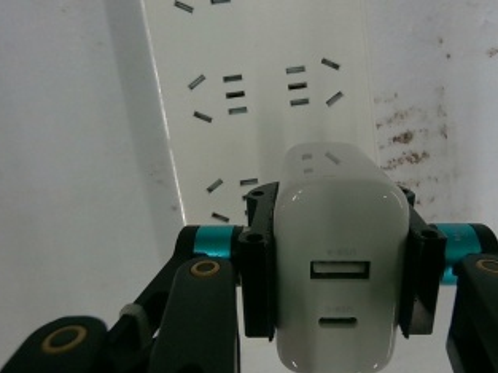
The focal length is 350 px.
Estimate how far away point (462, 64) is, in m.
0.169
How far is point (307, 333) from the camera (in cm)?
8.5
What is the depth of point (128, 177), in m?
0.170
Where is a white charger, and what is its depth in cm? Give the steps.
Position in the image: (341, 204)
Edges: (277, 259), (401, 259)
Size in pixels = 401 − 277 = 124 px
True size ≈ 2.9 cm
Depth = focal length × true size ÷ size in pixels = 350 × 2.9 ÷ 124 = 8.2 cm
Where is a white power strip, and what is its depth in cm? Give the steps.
Position in the image: (261, 62)
Edges: (166, 114), (370, 96)
Size in pixels = √((370 − 166)² + (114 − 96)²) = 205 px
True size ≈ 8.3 cm
Depth = focal length × true size ÷ size in pixels = 350 × 8.3 ÷ 205 = 14.2 cm
